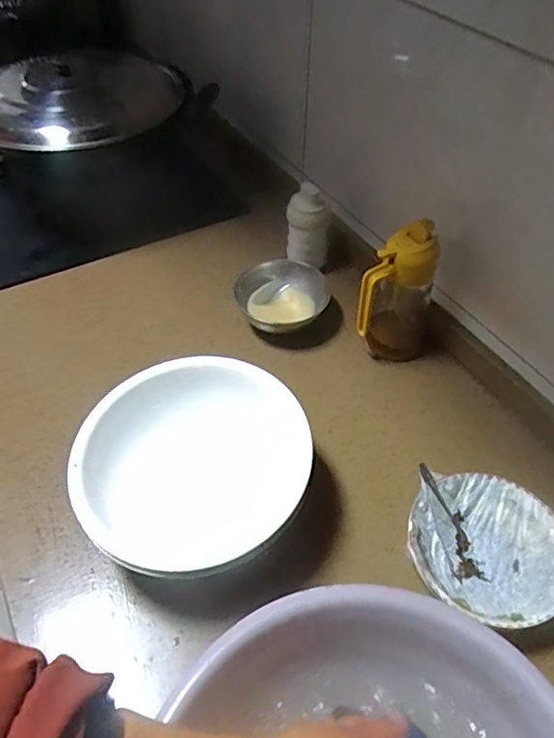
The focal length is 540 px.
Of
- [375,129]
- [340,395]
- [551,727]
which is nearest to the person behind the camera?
[551,727]

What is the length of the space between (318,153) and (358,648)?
83.2cm

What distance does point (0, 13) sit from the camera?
101.8cm

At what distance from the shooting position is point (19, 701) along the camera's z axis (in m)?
0.263

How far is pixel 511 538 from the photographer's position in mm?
531

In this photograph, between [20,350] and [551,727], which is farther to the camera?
[20,350]

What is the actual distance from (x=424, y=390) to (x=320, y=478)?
0.615 feet

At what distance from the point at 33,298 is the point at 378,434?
54.1 centimetres

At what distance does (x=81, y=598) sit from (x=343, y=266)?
1.880 feet

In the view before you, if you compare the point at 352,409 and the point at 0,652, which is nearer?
the point at 0,652

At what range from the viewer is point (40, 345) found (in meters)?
0.748

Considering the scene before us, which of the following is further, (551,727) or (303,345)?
(303,345)

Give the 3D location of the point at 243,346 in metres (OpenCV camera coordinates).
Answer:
(-0.046, -0.032, 0.750)

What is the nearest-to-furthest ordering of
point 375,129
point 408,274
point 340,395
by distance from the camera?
point 408,274, point 340,395, point 375,129

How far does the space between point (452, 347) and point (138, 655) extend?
500 mm

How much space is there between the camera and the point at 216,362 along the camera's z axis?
58.5 centimetres

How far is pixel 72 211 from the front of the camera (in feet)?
3.400

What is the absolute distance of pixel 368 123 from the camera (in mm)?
1020

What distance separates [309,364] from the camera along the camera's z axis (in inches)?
28.70

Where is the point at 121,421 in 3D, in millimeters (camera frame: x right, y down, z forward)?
(-155, 52, 554)

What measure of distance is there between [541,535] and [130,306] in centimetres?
60.1

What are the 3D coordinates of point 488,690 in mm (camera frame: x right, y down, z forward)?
(158, 239, 410)

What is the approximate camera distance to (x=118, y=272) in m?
0.851
